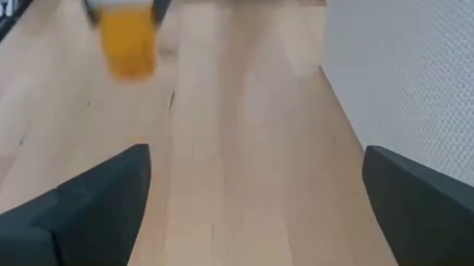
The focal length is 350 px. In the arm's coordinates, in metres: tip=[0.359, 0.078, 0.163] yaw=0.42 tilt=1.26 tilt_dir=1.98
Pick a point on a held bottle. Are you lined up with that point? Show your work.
Held bottle: at (128, 25)
Going straight down, the gripper lands: below the picture
Offset right in the picture ~ -0.077 m
Offset up in the picture ~ 0.145 m
Picture right, in the arm's axes = (cos(yaw), sin(yaw)) = (cos(0.42), sin(0.42)) = (0.913, 0.408)
Picture up, in the arm's axes = (-sin(yaw), cos(yaw)) = (-0.408, 0.913)
Move = offset right * picture right + offset up * picture up = -0.077 * (0.913, 0.408) + 0.145 * (-0.408, 0.913) = (-0.129, 0.101) m
New position = tip + move = (0.359, 0.078) + (-0.129, 0.101) = (0.230, 0.179) m
Distance to move = sqrt((-0.129)**2 + 0.101**2) = 0.164 m
Lined up (within 0.02 m)? 0.164 >= 0.02, so no
